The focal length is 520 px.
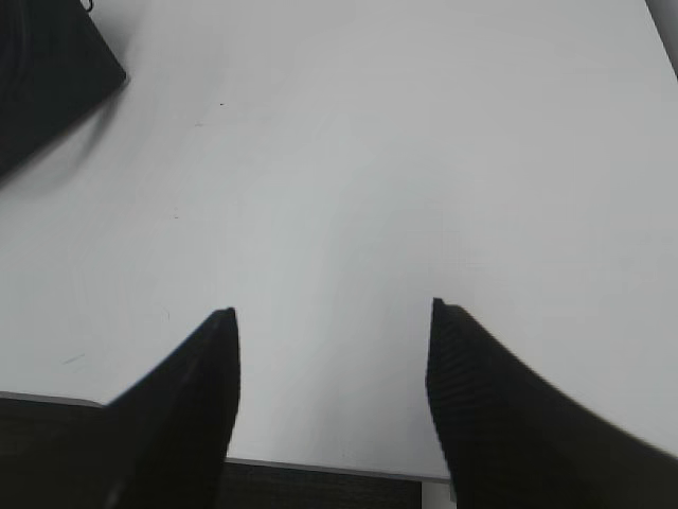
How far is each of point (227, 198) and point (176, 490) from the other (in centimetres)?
34.7

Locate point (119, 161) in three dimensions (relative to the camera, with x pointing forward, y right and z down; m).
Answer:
(0.429, -0.182, -0.060)

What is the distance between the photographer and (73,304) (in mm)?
356

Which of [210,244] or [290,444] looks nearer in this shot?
[290,444]

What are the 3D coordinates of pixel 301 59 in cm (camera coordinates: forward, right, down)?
(50.3, -3.9, -16.9)

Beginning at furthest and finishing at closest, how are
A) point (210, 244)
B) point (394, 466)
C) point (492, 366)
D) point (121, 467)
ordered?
point (210, 244) → point (394, 466) → point (492, 366) → point (121, 467)

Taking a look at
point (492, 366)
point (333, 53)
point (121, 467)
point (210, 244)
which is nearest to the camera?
point (121, 467)

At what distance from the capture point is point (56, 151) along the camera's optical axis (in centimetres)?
43.3

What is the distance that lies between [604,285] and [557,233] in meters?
0.049

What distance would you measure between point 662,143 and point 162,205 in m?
0.408

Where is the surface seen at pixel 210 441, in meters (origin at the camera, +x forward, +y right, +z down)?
(0.094, -0.024, 0.037)

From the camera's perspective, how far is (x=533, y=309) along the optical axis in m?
0.352

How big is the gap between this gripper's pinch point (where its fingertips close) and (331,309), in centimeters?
23.5

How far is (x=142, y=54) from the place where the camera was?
504 millimetres

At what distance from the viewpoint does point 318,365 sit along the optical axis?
333 mm

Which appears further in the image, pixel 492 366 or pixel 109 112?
pixel 109 112

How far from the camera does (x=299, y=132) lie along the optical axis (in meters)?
0.451

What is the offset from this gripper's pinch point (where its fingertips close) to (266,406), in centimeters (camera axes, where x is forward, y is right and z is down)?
(19.7, -4.4, 7.9)

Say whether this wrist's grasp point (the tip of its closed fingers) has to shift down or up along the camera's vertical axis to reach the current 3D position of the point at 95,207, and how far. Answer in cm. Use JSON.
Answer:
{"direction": "up", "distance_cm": 4.7}

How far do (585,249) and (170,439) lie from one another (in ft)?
1.198

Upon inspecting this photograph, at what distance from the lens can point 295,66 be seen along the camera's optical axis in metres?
0.499

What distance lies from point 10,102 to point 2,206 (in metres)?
0.080

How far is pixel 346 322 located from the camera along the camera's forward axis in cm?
34.9

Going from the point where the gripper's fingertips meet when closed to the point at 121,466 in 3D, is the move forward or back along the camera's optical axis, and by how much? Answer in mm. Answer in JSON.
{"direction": "back", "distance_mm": 58}

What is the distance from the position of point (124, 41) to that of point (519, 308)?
440 millimetres

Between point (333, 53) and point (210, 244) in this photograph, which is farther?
point (333, 53)

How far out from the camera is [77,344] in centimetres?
34.0
